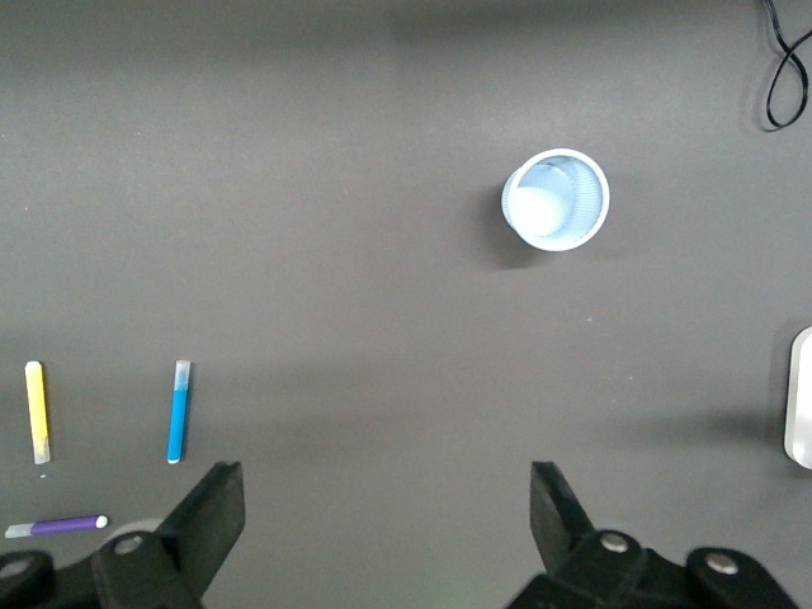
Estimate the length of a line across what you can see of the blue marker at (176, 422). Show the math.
Actual size ≈ 13.3 cm
Edges: (173, 464), (183, 360)
Size in pixels = √((183 - 173)² + (464 - 360)²) = 104 px
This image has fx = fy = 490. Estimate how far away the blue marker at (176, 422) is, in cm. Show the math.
Distance = focal length × actual size / size in pixels = 490 × 13.3 / 104 = 62.7 cm
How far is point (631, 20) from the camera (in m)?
0.499
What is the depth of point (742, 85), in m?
0.505
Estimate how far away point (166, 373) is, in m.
0.591
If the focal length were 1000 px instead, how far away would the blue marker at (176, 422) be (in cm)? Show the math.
Distance = focal length × actual size / size in pixels = 1000 × 13.3 / 104 = 127.9 cm
